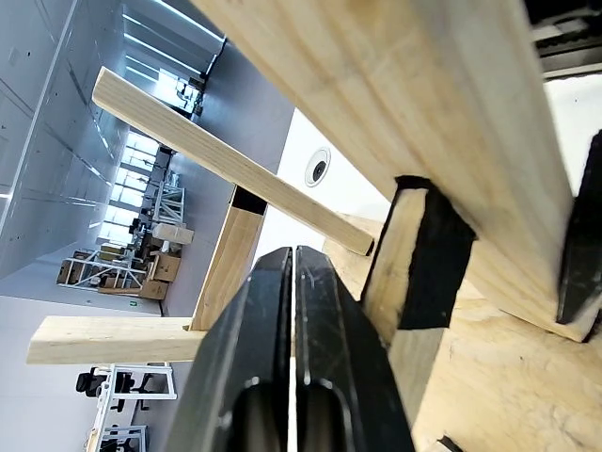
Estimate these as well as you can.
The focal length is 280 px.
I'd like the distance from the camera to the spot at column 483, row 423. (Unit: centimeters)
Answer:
15.7 centimeters.
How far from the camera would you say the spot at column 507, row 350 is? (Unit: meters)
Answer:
0.155 meters.
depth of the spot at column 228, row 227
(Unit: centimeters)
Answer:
20.0 centimeters.
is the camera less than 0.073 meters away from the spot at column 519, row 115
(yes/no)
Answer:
Yes.
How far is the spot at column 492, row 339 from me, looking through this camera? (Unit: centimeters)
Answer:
16.2 centimeters.
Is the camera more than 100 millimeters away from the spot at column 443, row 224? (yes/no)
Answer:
No.
